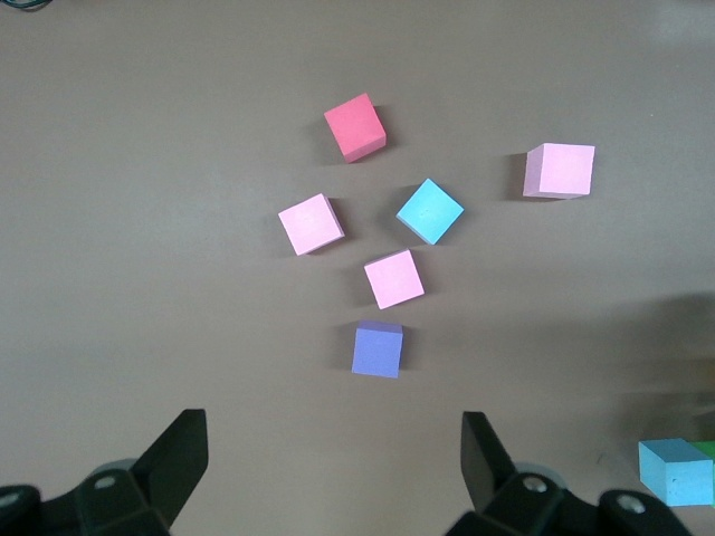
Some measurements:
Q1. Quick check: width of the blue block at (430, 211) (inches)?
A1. About 2.4 in.

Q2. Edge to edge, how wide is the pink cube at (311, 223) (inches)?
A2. About 2.6 in.

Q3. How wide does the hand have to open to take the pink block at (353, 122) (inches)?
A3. About 2.3 in.

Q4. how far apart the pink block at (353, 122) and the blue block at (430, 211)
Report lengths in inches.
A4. About 5.8 in.

